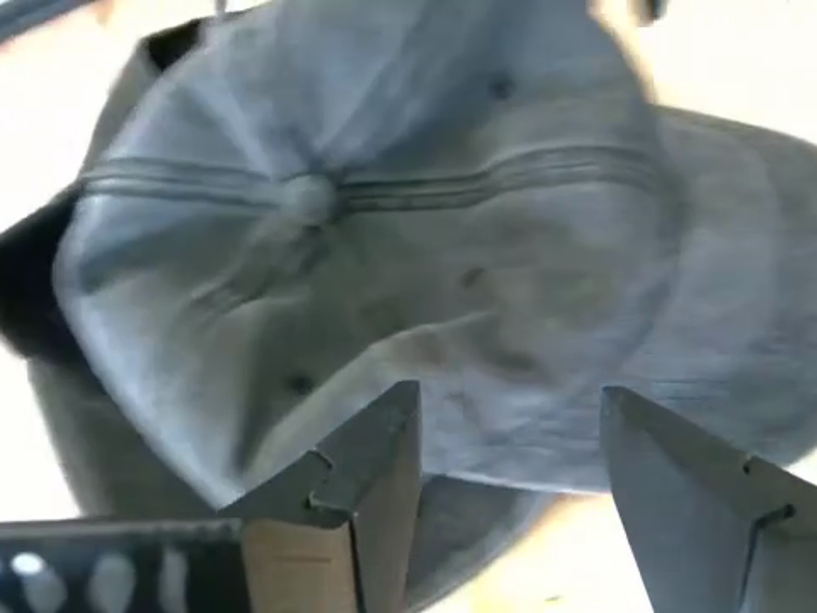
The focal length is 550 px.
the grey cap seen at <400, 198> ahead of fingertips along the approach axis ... 13 cm
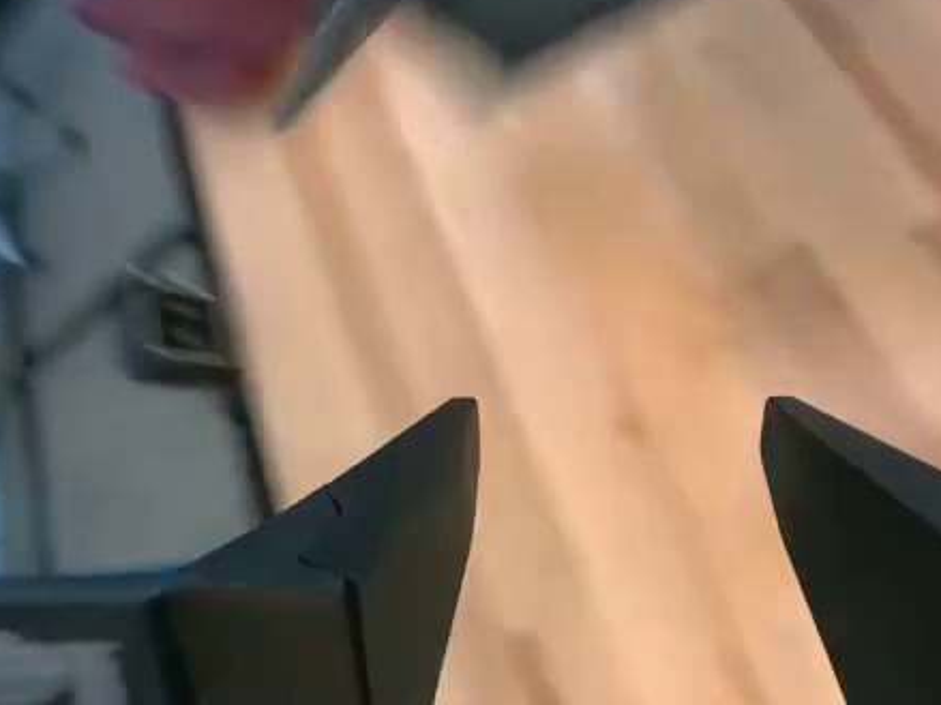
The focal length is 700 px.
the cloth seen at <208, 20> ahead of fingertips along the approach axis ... 34 cm
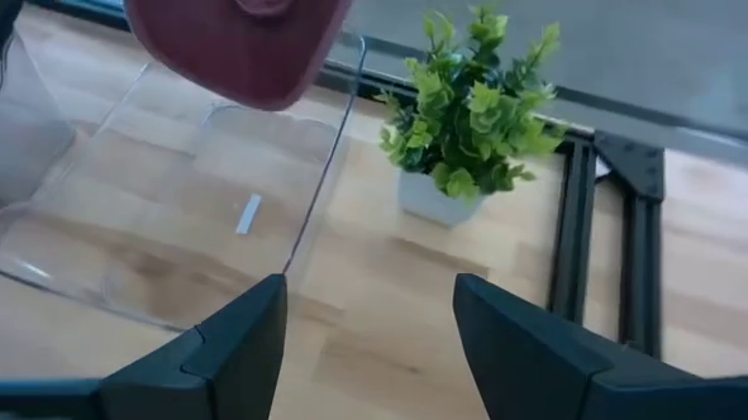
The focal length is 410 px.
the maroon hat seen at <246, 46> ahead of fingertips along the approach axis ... 23 cm
